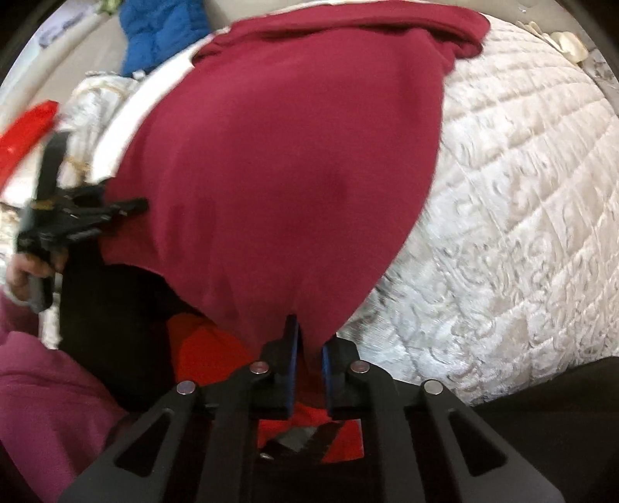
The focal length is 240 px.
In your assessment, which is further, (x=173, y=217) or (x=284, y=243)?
(x=173, y=217)

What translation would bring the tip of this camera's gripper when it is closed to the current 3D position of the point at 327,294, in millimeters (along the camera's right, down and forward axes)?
(8, -18, -9)

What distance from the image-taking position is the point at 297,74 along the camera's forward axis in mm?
137

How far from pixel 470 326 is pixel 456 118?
0.148m

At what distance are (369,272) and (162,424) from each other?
0.109m

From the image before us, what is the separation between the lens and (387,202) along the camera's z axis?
0.388 feet

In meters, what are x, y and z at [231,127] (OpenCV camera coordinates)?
(-0.056, -0.093, 0.143)

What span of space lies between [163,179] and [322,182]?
137 mm

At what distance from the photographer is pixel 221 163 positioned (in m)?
0.145

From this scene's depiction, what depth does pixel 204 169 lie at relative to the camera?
149mm

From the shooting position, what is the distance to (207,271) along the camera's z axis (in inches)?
6.04

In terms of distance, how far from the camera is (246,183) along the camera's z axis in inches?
5.51

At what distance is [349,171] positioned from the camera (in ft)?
0.406

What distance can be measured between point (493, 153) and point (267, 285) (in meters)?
0.176

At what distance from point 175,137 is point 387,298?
219 mm

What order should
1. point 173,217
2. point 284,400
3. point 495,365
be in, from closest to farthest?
point 284,400 < point 495,365 < point 173,217

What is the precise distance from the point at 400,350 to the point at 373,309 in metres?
0.037

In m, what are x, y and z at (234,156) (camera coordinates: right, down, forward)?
(-0.051, -0.069, 0.143)

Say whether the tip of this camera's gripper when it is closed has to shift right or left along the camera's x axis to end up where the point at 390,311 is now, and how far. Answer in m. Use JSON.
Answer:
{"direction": "right", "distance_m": 0.053}

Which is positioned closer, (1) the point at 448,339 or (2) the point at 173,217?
(1) the point at 448,339

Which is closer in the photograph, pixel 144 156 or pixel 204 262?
pixel 204 262

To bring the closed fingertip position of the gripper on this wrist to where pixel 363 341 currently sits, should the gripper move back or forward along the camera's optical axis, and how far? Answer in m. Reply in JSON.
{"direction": "forward", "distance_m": 0.032}

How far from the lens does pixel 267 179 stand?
136 millimetres

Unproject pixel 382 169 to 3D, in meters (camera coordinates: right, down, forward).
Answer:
(0.040, -0.049, 0.120)

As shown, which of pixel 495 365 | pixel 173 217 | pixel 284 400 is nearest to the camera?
pixel 284 400

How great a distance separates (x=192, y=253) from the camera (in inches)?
6.18

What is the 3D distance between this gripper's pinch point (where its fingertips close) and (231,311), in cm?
5.7
